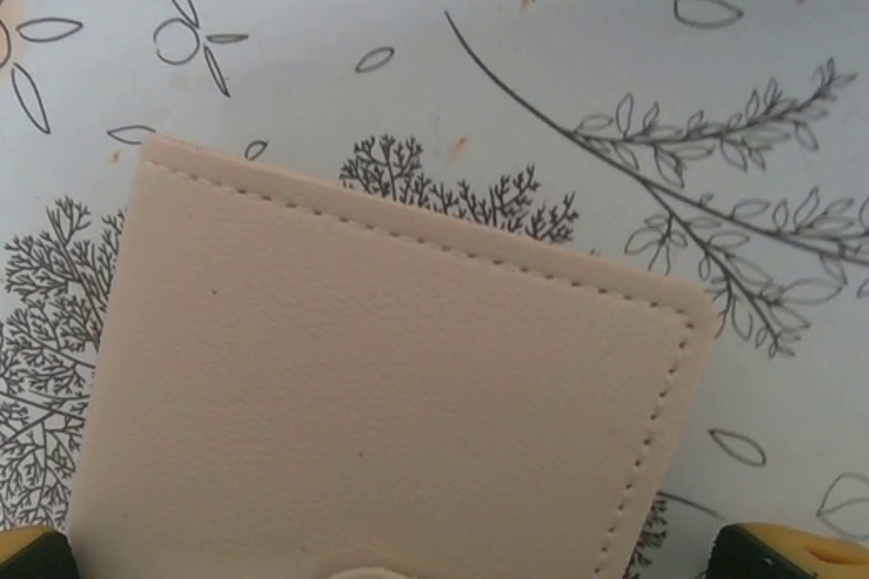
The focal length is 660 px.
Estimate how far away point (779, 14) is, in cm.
8.4
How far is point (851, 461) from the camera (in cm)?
9.0
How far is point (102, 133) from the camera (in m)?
0.099
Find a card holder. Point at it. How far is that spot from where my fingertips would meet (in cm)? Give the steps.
Where the fingertips would meet: pixel (393, 558), depth ≈ 9.4 cm
Card holder: pixel (388, 421), depth ≈ 7.9 cm
Forward = object depth - fingertip depth = 7.9 - 9.4 = -1.5 cm
Right of the fingertips ≈ -0.1 cm
Down from the fingertips ≈ -2.2 cm
Distance = √(forward² + right² + down²) = √((-1.5)² + (-0.1)² + (-2.2)²) = 2.7 cm
